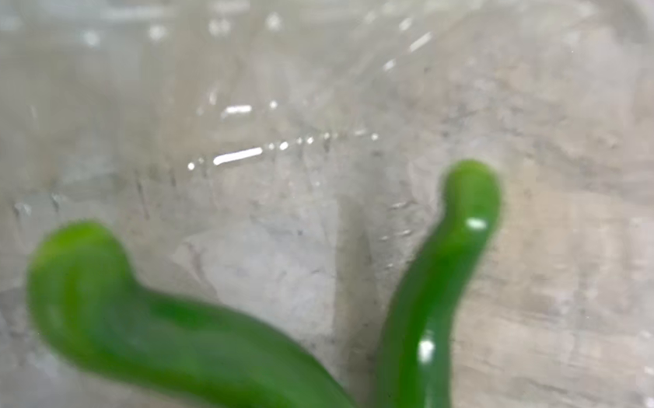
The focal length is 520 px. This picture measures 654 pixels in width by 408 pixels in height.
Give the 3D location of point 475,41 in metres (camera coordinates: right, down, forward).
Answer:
(0.035, -0.034, 0.125)

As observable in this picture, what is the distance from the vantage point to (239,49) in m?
0.106

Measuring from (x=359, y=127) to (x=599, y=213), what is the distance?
7.4 centimetres

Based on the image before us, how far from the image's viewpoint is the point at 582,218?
137mm

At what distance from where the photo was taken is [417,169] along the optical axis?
0.119 meters

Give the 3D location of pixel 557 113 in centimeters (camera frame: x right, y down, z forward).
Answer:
(5.9, -2.1, 13.4)

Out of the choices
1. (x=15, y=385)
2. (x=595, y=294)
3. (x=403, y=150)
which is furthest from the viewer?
(x=595, y=294)

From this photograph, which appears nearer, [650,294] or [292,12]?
[292,12]

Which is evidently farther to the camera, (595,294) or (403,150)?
(595,294)

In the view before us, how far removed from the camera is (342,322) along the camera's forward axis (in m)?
0.112

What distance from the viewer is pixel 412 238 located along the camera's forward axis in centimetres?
11.9

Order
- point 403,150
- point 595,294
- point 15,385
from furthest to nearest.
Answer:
point 595,294 > point 403,150 > point 15,385

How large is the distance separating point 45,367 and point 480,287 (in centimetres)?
9.3

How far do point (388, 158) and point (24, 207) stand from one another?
6.9 centimetres

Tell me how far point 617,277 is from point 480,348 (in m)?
0.050

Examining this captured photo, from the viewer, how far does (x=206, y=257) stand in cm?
10.3

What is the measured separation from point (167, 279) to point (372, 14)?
6.6 centimetres

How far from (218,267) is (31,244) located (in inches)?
1.23

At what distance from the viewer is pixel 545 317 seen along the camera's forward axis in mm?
132

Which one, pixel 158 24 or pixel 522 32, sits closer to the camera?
pixel 158 24

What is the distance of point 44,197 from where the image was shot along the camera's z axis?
0.309ft

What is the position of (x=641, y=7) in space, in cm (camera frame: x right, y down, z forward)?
(8.6, -4.9, 14.4)

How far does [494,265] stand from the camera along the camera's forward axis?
12.7cm
